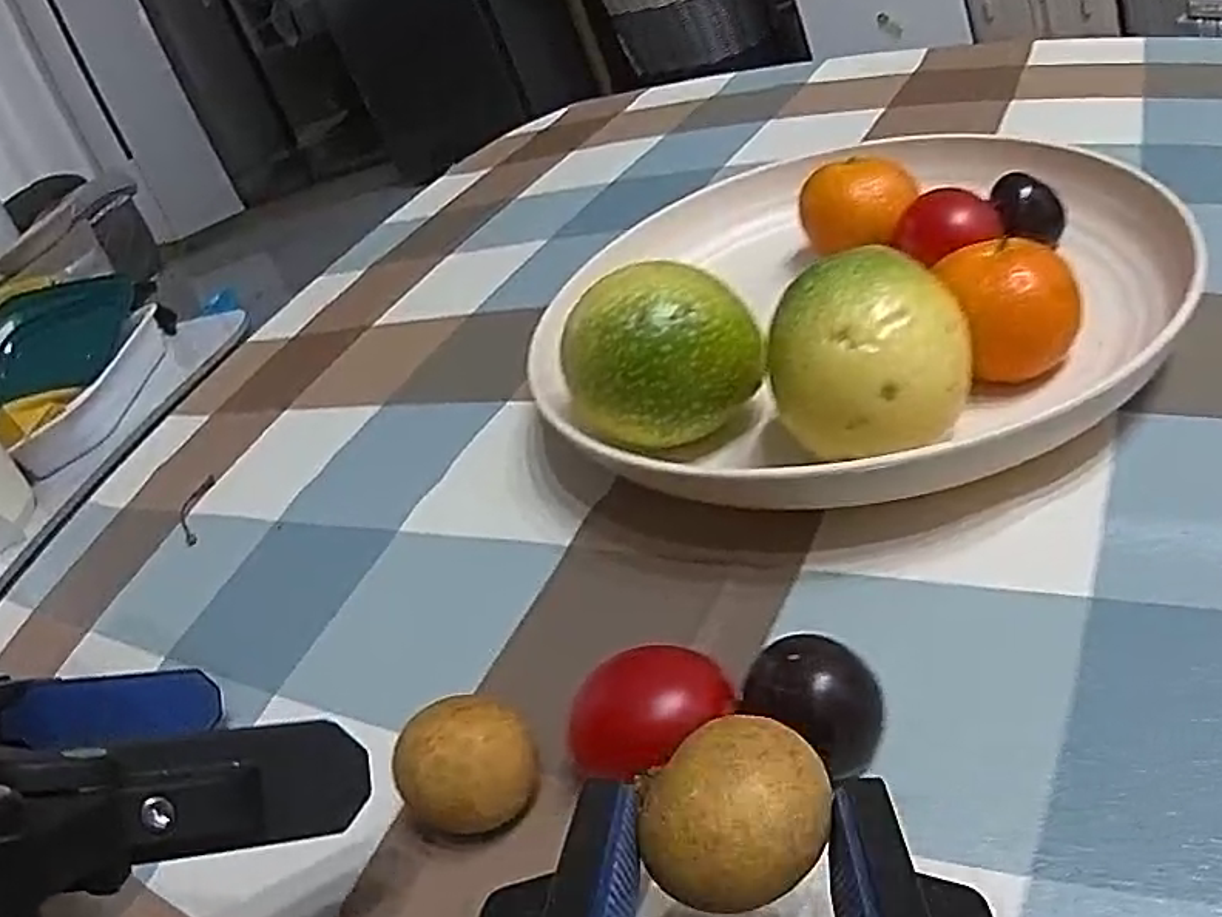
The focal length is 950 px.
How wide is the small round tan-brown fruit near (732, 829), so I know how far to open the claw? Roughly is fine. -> 1 inch
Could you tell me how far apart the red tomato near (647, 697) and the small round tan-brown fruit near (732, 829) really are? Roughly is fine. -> 2 inches
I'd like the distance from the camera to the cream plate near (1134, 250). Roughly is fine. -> 10 inches
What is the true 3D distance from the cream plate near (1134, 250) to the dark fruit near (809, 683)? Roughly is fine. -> 7 inches
